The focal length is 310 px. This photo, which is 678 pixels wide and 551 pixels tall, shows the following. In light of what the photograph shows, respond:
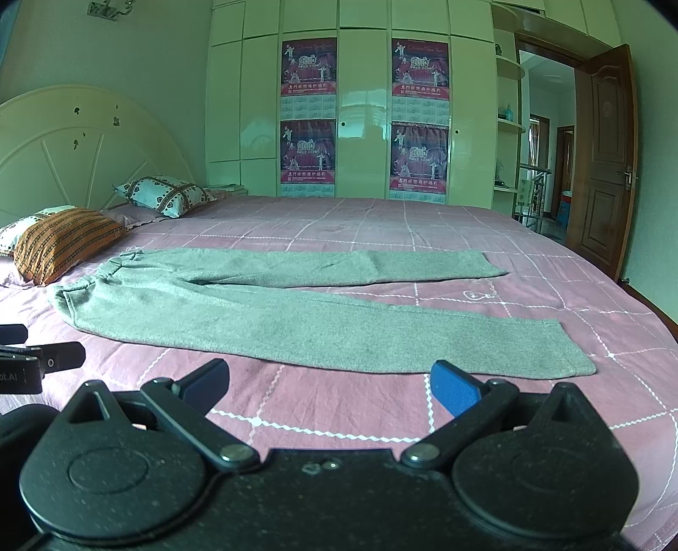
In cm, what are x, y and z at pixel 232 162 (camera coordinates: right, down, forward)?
(-71.0, -90.5, 204.4)

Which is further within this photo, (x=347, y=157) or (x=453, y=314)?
(x=347, y=157)

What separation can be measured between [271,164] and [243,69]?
0.761 meters

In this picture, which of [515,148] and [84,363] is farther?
[515,148]

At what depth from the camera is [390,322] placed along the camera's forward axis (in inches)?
15.06

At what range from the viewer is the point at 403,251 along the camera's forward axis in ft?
2.201

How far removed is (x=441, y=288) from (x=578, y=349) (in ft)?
0.819

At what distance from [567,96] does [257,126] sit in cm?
489.8

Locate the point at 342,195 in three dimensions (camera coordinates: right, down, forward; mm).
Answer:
(73, -628, 2034)

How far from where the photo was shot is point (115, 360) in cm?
30.7

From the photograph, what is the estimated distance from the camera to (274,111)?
1.856 meters

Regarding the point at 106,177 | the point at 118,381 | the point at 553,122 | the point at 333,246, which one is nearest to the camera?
the point at 118,381

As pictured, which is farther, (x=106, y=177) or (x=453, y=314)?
(x=106, y=177)

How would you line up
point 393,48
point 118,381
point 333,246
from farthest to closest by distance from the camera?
point 393,48
point 333,246
point 118,381

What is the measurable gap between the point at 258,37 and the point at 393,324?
2271 mm

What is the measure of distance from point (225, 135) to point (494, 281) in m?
2.091

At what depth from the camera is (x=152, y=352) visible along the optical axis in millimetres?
324

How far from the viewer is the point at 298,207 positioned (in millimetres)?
1239

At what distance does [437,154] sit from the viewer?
181.1cm

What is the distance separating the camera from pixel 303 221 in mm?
926

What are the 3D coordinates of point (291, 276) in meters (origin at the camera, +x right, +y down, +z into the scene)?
(-0.067, -0.021, 0.527)

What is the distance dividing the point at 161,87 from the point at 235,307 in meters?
1.775

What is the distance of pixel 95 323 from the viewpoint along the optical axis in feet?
1.215
